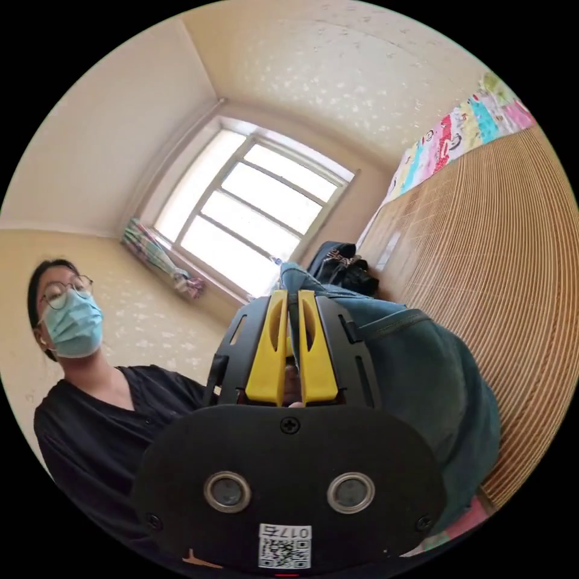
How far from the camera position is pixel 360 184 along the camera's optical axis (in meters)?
1.447

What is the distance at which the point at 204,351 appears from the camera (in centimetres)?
114.3

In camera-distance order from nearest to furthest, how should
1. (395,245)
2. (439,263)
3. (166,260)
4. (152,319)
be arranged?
(439,263) < (395,245) < (152,319) < (166,260)

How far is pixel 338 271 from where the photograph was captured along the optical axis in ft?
2.000

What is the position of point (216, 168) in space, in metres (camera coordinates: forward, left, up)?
(1.668, 0.936, 1.616)

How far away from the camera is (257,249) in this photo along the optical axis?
1.760 meters

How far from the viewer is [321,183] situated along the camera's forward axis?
1.693 metres

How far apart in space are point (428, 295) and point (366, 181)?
66.57 inches

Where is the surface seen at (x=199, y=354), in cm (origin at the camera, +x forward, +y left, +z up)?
(108.7, 65.3, -41.6)

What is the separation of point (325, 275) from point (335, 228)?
1064mm

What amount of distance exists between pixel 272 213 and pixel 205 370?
1.619 meters

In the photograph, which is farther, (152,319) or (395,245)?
(152,319)

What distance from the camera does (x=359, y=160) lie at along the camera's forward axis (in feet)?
4.590

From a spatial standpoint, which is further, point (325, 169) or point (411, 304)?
point (325, 169)

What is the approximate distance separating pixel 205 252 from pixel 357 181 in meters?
1.833

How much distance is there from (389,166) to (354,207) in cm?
66.9

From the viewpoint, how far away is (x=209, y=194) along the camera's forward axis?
1.704 metres

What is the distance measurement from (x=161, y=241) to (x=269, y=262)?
1.414m

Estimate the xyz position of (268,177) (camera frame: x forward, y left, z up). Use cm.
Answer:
(168.3, 25.0, 137.8)

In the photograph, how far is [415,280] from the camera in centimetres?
40.7

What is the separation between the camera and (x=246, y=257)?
1.783m

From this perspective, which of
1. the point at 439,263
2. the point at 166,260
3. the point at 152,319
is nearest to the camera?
the point at 439,263

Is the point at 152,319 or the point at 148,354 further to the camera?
the point at 152,319
